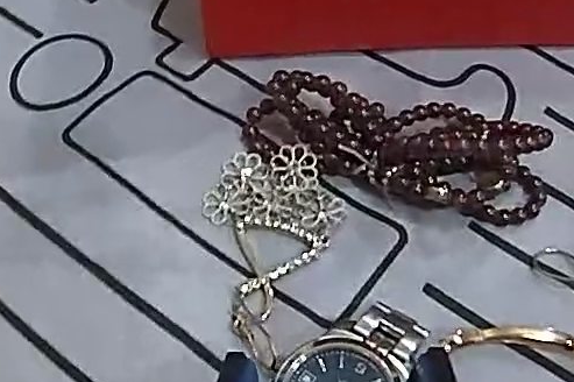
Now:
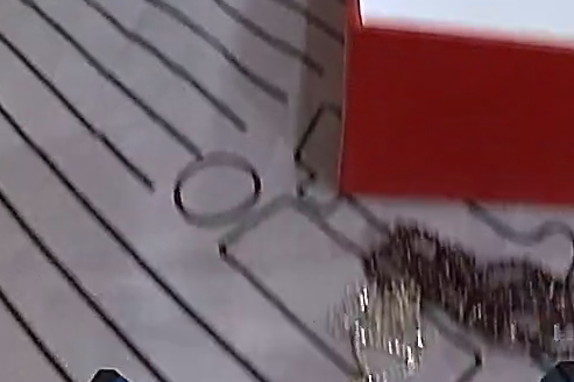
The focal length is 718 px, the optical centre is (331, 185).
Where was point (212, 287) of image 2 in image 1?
[55, 183]
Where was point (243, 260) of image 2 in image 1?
[92, 146]
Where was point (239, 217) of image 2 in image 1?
[86, 97]
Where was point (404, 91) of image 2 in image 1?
out of view
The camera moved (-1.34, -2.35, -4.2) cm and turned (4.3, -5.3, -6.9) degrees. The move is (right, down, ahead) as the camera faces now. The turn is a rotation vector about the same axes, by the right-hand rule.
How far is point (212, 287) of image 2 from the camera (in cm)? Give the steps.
In image 1: (55, 183)
Lens distortion: too large to triangulate
Depth by eye ≈ 19.6 cm
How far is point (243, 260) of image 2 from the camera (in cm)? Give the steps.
In image 1: (92, 146)
Lens distortion: too large to triangulate
Depth by eye ≈ 20.2 cm
